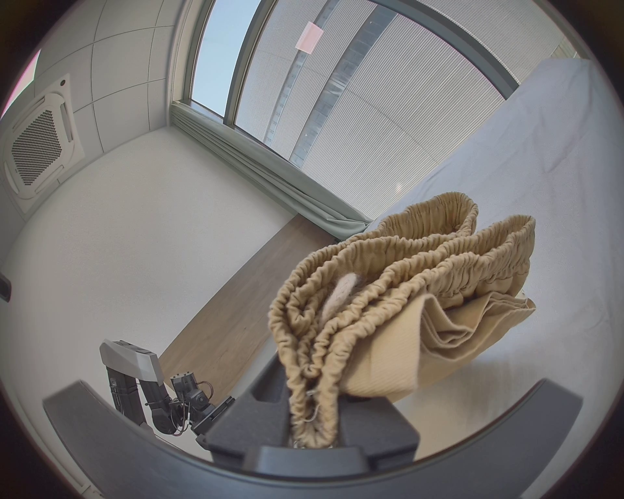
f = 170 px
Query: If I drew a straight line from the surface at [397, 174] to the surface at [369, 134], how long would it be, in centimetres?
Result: Somewhere around 32.5 centimetres.
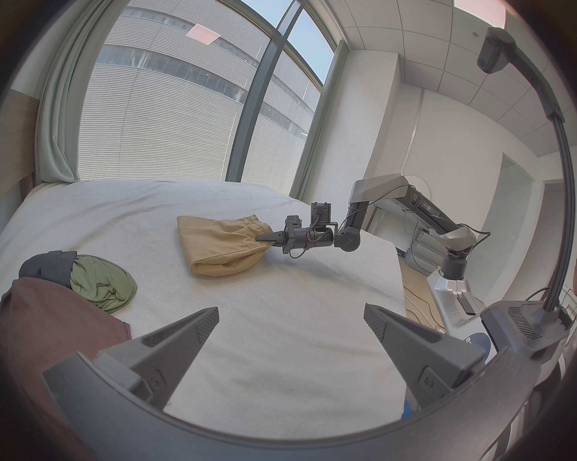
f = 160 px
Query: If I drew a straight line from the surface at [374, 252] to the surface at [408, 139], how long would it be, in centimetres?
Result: Somewhere around 245.4 centimetres.
